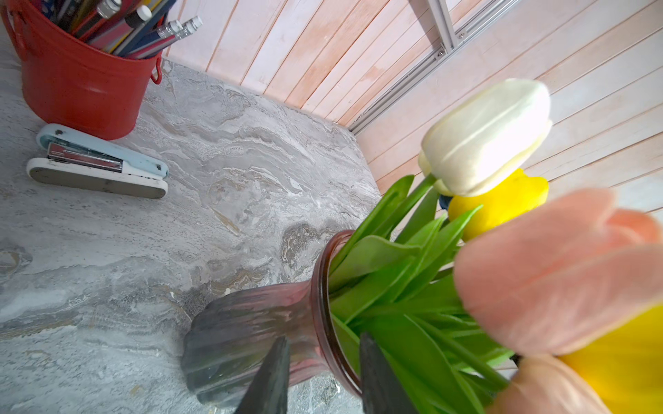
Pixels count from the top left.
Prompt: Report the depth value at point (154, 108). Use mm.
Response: 328 mm.

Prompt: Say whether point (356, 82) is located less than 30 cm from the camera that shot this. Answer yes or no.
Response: No.

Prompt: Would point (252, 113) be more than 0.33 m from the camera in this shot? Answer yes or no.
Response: Yes.

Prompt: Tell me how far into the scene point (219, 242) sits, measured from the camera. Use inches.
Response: 12.5 in.

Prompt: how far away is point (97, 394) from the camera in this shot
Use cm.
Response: 19.0 cm.

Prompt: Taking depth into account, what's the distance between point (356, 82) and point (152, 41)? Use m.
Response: 0.565 m.

